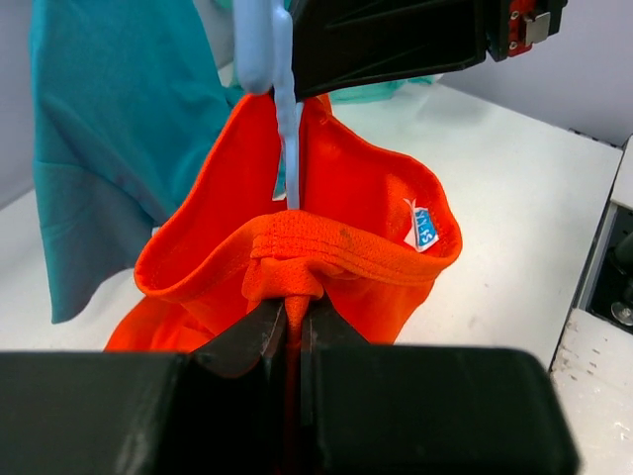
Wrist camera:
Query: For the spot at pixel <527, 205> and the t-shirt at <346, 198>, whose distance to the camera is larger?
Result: The spot at pixel <527, 205> is more distant.
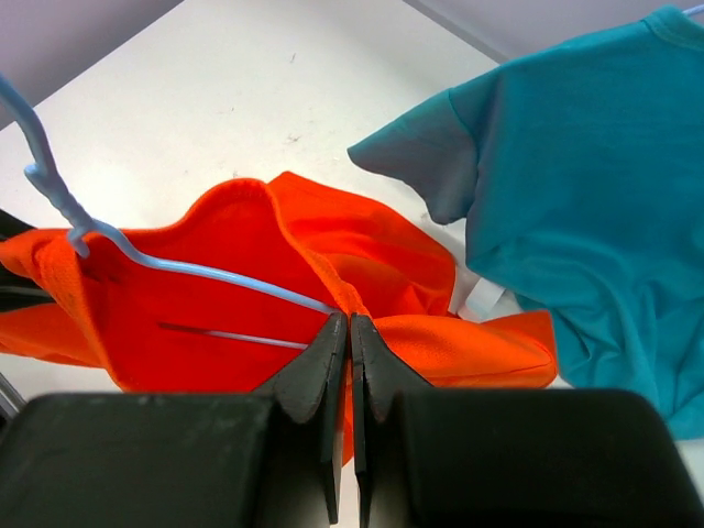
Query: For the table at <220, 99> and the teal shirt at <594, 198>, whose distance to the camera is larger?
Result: The table is more distant.
